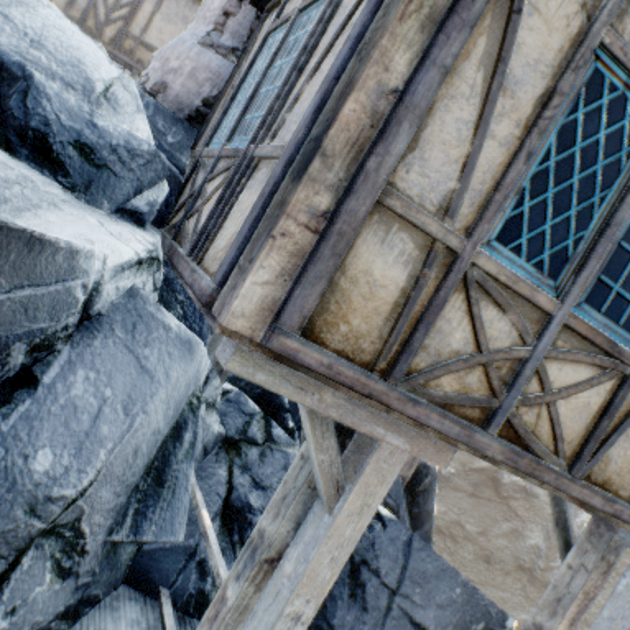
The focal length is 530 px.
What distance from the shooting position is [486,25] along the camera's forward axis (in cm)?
284

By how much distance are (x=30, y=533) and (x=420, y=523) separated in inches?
276

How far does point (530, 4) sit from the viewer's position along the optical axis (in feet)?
9.54

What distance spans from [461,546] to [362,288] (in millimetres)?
23496

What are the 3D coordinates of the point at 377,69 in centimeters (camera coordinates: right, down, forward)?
(31, -128, 269)

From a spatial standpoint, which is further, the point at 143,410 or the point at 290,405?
the point at 290,405

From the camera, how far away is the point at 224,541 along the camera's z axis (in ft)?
19.1

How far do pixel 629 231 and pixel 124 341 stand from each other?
3496mm

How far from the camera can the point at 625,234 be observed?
3.65 metres

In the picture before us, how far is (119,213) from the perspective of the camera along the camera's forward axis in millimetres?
4195

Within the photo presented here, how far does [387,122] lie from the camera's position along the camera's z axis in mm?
2764

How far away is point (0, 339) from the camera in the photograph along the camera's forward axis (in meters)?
2.77

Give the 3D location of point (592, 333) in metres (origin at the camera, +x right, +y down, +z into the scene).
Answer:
(1.79, 0.09, 3.75)

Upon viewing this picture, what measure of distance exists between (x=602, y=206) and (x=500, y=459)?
1739 millimetres

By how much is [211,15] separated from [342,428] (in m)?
5.21

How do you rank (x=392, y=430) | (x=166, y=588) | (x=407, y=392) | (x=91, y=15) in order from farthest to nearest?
(x=91, y=15)
(x=166, y=588)
(x=392, y=430)
(x=407, y=392)

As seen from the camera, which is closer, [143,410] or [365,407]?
[365,407]

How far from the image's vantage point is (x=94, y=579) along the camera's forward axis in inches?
172

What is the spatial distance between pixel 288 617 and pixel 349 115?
320 centimetres

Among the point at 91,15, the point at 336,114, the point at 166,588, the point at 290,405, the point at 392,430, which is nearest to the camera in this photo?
the point at 336,114

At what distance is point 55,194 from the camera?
3273mm

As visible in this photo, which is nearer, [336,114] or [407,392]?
[336,114]

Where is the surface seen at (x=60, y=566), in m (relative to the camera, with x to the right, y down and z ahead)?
(-1.78, 1.73, 3.61)
